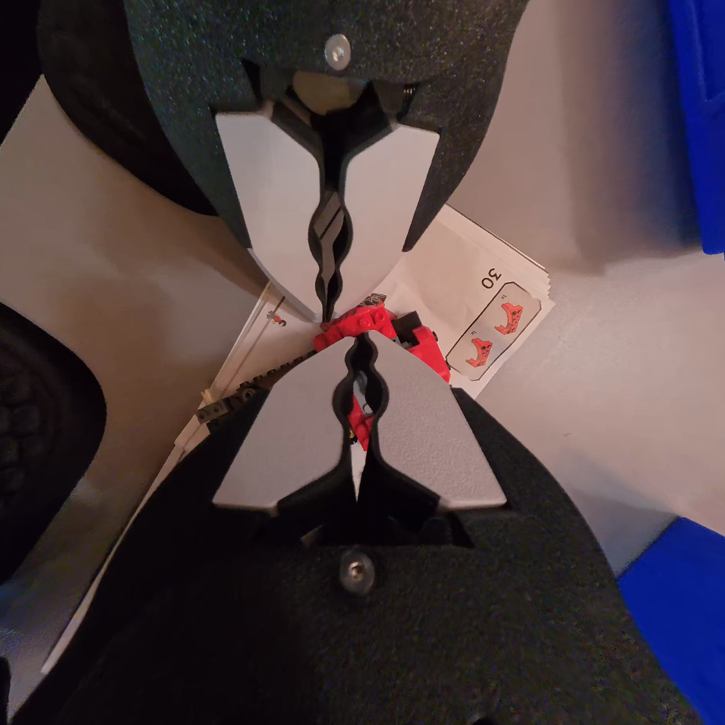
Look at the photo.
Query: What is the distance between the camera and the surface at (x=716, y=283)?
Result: Somewhere near 6.5 in.
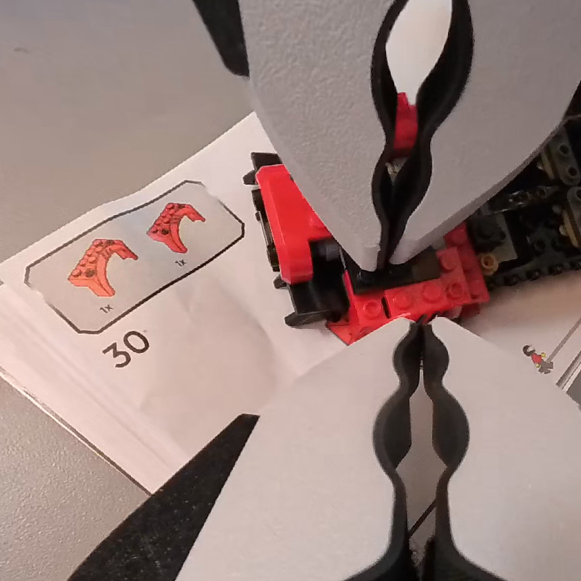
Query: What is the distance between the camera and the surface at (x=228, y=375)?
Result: Somewhere near 6.1 in.
